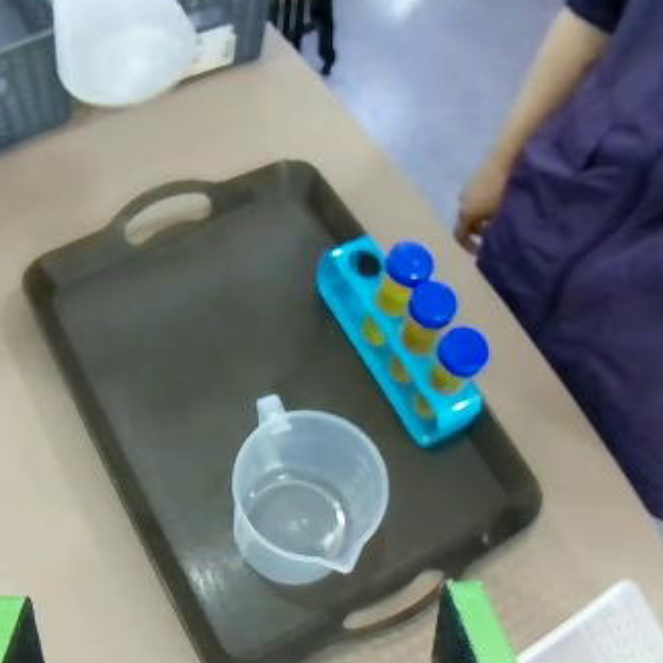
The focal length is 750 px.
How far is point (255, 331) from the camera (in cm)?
61.7
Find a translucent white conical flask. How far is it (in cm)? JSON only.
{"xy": [128, 37], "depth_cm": 37.0}
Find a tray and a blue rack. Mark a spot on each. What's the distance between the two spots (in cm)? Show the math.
Tray: pixel (181, 325), depth: about 61.9 cm
Blue rack: pixel (352, 269), depth: about 58.2 cm
Difference across the image: about 14.3 cm
Depth difference = 61.9 - 58.2 = 3.7 cm
Straight-line distance = sqrt(difference across the image^2 + depth difference^2) = sqrt(14.3^2 + 3.7^2) = 14.8 cm
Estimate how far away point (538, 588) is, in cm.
53.1
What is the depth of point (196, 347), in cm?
61.1
